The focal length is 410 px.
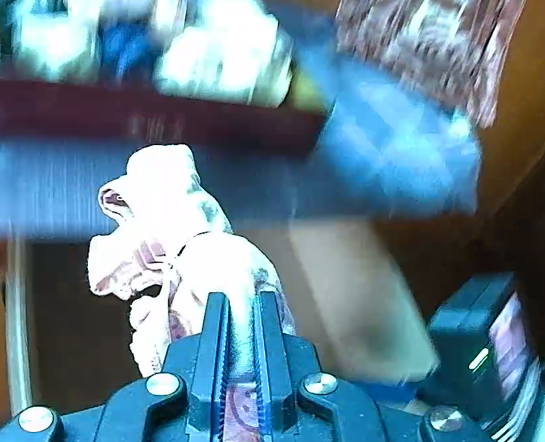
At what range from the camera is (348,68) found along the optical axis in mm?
488

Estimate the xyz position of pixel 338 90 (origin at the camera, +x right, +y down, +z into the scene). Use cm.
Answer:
(7.2, -13.9, 42.1)

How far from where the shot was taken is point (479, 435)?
6.1cm

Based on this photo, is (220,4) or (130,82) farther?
(220,4)

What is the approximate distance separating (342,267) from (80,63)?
31.0 cm

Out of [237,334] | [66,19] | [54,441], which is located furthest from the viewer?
[66,19]

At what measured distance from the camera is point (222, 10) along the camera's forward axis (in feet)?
1.18

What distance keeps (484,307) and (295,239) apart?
30.4 centimetres

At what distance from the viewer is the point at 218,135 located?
0.28 metres

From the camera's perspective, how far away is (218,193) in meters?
0.26

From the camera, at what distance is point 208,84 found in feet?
0.92

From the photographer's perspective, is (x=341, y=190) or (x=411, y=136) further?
(x=411, y=136)

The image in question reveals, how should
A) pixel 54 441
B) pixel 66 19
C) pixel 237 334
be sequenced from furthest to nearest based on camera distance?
pixel 66 19
pixel 237 334
pixel 54 441

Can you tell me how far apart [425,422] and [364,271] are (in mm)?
333

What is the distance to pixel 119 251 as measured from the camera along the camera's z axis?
137 mm

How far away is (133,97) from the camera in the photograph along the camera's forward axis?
0.23 m

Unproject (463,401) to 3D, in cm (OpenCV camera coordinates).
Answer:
(10.1, 9.5, 18.5)

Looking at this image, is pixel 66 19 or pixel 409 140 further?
pixel 409 140

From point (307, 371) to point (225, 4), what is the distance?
0.38m

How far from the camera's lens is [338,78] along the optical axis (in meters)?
0.45

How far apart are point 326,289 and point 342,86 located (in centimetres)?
22.4

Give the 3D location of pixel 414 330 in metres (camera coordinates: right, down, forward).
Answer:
(0.126, 0.098, 0.341)

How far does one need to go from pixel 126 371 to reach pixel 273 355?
266mm
